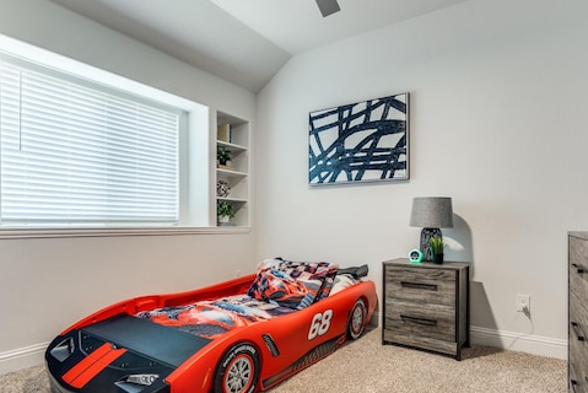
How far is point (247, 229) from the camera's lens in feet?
12.2

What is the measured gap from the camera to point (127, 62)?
2781 mm

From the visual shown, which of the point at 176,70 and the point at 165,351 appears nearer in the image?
the point at 165,351

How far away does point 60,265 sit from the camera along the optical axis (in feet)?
7.46

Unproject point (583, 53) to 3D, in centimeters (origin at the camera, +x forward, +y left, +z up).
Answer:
(234, -183, 89)

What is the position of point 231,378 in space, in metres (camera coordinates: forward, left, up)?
(1.59, 0.29, -0.84)

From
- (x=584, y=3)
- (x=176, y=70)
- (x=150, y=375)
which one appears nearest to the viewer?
(x=150, y=375)

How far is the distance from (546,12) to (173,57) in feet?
9.14

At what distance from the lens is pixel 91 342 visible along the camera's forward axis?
5.72ft

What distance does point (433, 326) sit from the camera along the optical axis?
2313mm

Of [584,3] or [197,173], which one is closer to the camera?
[584,3]

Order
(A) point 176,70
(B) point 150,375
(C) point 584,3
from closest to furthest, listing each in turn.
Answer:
(B) point 150,375 → (C) point 584,3 → (A) point 176,70

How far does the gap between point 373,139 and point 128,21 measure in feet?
6.83

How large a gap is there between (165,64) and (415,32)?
6.80 ft

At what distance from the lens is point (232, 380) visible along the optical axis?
159 centimetres

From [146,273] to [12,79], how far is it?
1608 mm

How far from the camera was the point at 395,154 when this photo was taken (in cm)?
293

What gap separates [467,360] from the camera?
224 cm

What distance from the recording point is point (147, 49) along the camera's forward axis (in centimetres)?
293

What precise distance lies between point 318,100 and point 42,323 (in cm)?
278

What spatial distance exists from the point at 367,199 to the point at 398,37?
4.44ft

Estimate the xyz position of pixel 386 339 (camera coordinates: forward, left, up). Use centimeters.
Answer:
(248, -65, -102)

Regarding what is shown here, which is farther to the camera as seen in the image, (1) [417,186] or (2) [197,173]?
(2) [197,173]
